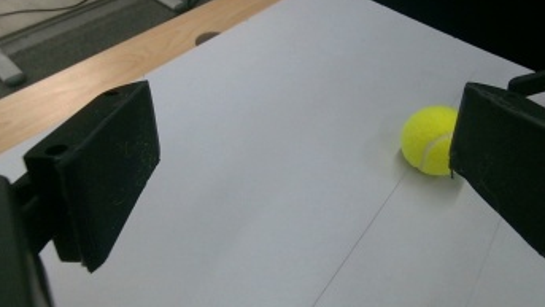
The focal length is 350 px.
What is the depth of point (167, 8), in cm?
176.0
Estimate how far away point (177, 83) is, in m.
0.402
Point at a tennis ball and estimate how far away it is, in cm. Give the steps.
Location: (429, 126)
Edges: (423, 172), (431, 107)
Span in the image = sqrt((431 - 423)^2 + (172 - 107)^2) = 65 px
Real span ≈ 6.1 cm
Distance from the camera = focal length * real span / span in the image = 350 * 6.1 / 65 = 32.8 cm
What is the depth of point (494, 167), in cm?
8.3
